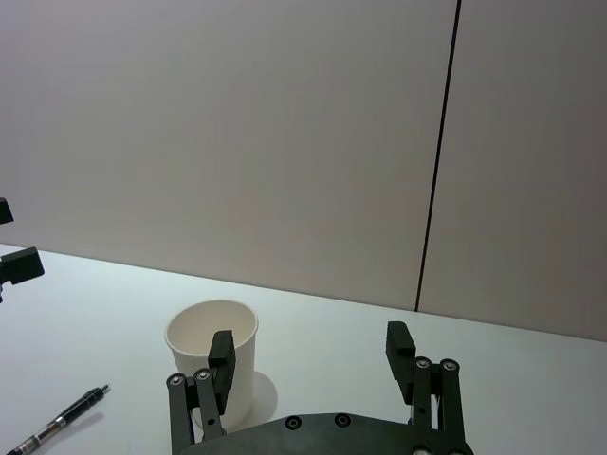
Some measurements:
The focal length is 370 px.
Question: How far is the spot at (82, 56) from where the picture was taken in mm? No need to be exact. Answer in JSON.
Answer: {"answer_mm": 545}

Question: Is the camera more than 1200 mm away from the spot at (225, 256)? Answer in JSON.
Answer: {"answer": false}

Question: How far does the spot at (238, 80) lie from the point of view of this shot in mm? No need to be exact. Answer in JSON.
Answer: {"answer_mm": 502}

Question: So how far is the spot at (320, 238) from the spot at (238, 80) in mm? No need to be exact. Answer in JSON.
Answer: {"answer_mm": 251}

